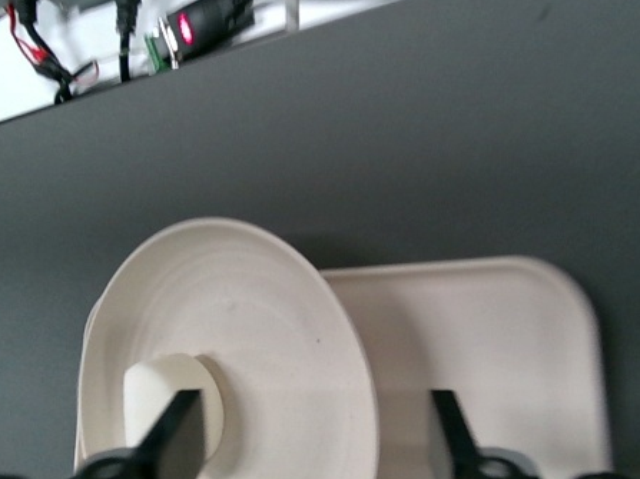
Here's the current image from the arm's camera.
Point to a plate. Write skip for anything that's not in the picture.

x=278, y=326

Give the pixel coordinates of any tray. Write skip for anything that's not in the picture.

x=494, y=338

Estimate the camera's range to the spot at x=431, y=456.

Approximately 15.4 cm.

